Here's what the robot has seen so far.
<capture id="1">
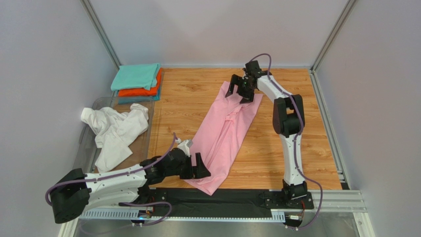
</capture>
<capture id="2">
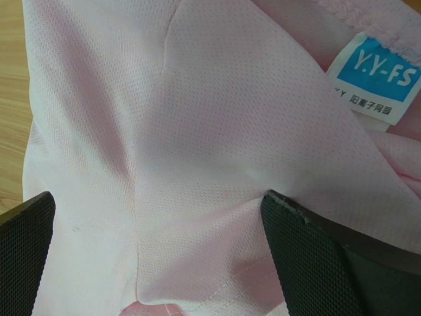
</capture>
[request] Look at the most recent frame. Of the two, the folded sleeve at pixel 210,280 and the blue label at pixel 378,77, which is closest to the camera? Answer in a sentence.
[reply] The closer one is the blue label.
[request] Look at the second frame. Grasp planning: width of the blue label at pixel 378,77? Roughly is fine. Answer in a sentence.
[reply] That'd be about 1 inch.
